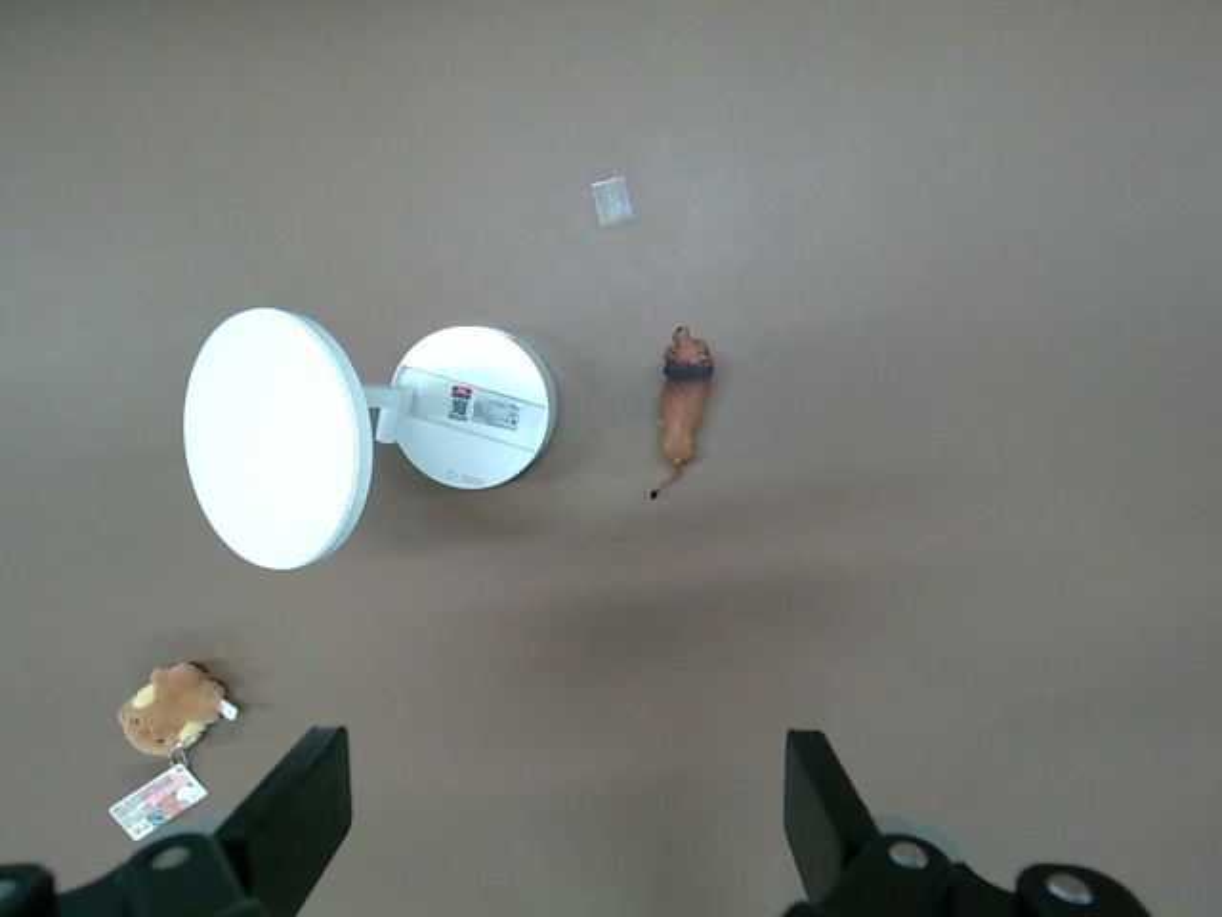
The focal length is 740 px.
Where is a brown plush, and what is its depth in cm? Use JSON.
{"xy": [172, 711], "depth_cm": 58.2}
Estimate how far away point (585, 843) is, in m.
0.62
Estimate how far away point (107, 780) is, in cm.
63.8
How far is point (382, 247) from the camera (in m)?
0.55
